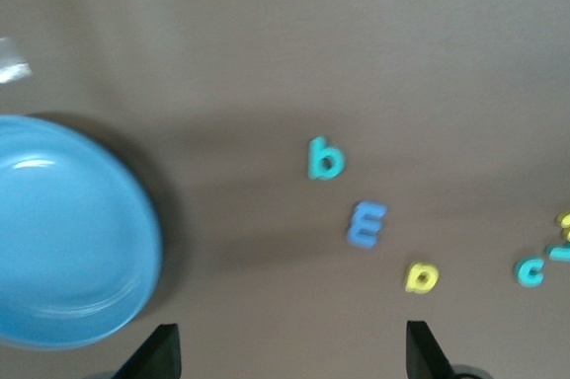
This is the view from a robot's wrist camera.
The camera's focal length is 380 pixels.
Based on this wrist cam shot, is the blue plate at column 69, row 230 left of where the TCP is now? yes
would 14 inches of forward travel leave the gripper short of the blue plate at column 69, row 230 no
